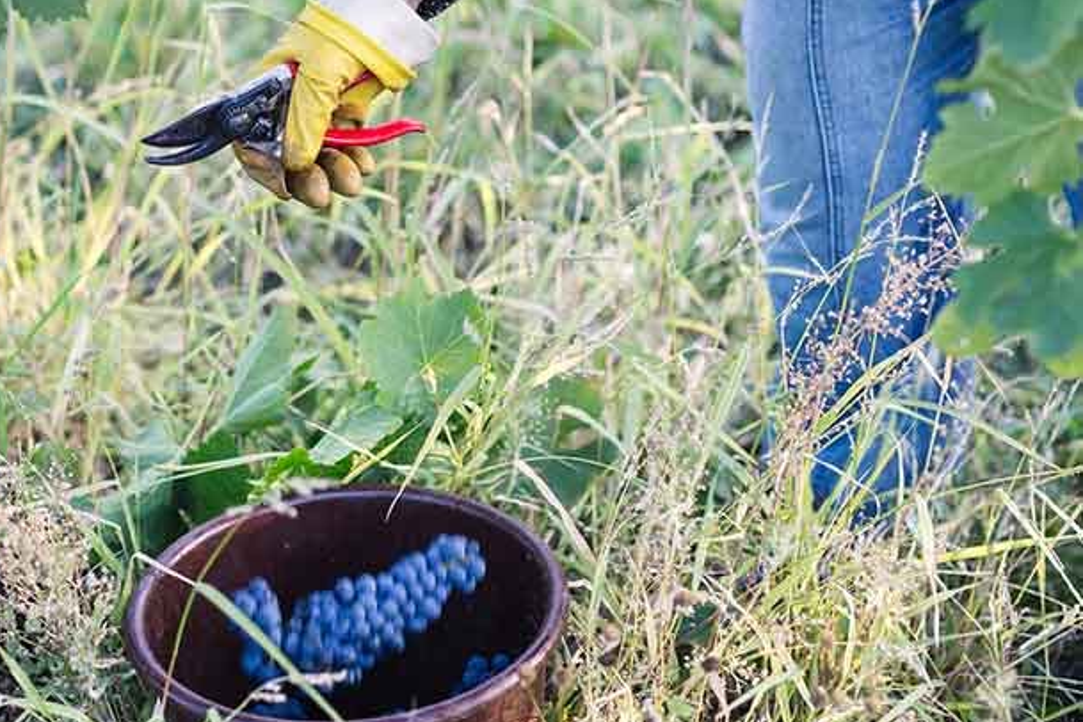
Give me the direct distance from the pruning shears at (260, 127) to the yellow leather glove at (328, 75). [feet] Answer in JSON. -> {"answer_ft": 0.2}
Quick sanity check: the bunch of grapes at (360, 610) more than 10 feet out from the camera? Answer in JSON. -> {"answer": false}
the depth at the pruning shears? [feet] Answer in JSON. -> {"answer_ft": 6.3}
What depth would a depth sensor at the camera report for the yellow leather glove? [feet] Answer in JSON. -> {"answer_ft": 6.2}
